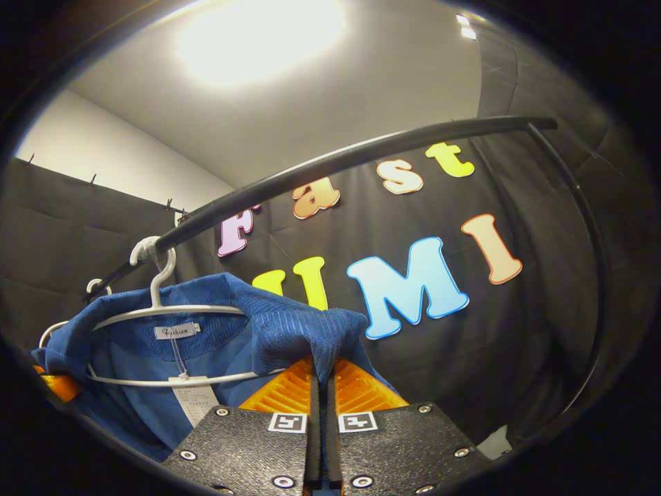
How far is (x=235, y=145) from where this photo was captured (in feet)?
6.786

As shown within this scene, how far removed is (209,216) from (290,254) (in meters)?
0.711

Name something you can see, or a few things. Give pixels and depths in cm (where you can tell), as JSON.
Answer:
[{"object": "jacket", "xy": [211, 344], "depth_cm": 18.9}, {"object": "white hanger", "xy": [157, 308]}]

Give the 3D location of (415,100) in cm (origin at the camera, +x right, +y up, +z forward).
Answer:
(97.2, 188.2, 180.3)

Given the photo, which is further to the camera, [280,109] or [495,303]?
[280,109]

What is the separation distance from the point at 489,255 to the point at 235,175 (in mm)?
2857

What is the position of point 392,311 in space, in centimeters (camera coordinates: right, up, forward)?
(20.4, -23.0, 67.0)

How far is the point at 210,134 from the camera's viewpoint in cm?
179.7

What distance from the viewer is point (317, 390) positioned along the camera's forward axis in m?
0.093

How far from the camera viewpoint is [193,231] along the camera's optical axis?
184 mm

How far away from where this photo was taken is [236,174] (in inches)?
100.55

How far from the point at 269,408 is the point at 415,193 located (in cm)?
94.1

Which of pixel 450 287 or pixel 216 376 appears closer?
pixel 216 376

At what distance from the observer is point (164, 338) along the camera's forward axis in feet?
0.558

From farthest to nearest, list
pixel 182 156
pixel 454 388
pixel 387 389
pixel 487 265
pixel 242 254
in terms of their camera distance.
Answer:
pixel 182 156 → pixel 242 254 → pixel 487 265 → pixel 454 388 → pixel 387 389

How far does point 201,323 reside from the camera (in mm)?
194

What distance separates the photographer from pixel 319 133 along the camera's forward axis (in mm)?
2211

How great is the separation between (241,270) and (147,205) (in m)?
0.823
